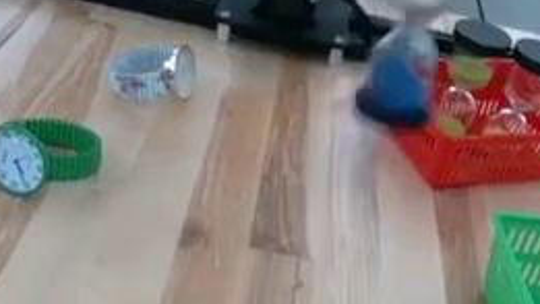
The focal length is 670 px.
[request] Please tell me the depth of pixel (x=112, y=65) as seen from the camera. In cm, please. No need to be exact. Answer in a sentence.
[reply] In this image, the depth of pixel (x=112, y=65) is roughly 55cm.
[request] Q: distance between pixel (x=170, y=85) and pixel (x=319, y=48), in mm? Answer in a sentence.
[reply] In the real scene, pixel (x=170, y=85) and pixel (x=319, y=48) are separated by 177mm, point to point.
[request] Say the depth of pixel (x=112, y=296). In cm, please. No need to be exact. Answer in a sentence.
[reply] Pixel (x=112, y=296) has a depth from the camera of 38cm.
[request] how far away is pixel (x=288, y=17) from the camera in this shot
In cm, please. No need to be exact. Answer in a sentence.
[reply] In camera coordinates, pixel (x=288, y=17) has a depth of 66cm.
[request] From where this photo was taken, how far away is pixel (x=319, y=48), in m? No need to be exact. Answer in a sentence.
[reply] Pixel (x=319, y=48) has a depth from the camera of 0.66m.
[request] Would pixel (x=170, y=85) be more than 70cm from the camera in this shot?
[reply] nope
